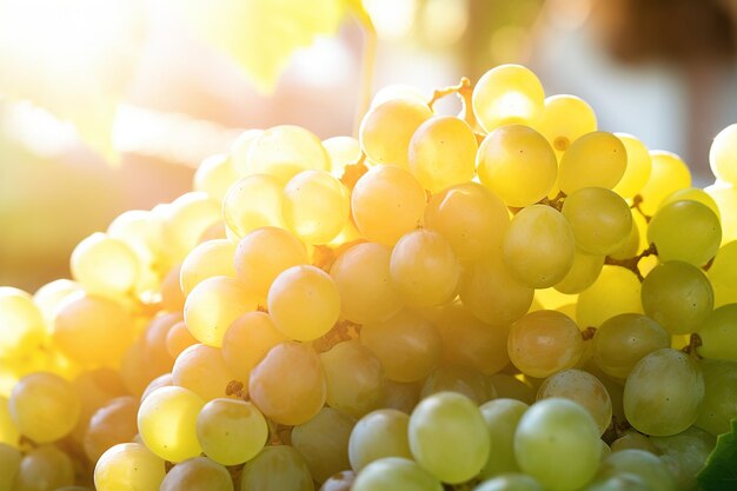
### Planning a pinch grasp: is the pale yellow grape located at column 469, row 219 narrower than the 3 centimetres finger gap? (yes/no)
yes

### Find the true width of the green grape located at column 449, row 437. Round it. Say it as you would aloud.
two centimetres

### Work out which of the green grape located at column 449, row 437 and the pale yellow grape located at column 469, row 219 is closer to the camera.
the green grape

